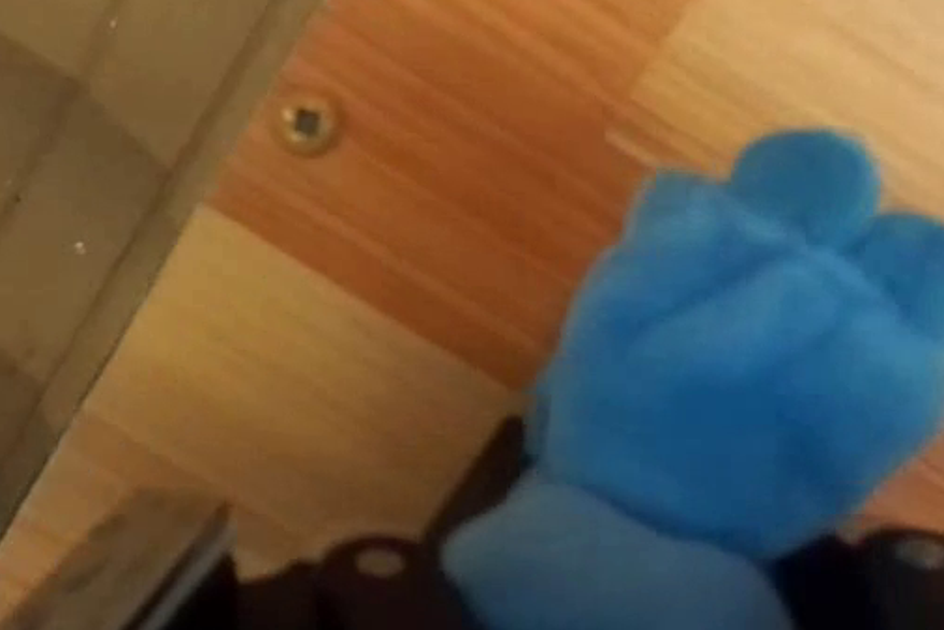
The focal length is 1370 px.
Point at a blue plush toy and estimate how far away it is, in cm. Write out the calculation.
Location: (743, 389)
Endpoints: (554, 359), (851, 513)
Size in pixels = sqrt((851 - 554)**2 + (513 - 359)**2) = 335 px
Real size ~ 3.0 cm
Distance from the camera = focal length * real size / size in pixels = 1370 * 3.0 / 335 = 12.3 cm
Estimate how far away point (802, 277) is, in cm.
11.9
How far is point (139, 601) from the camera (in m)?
0.11
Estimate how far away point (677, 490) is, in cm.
12.1
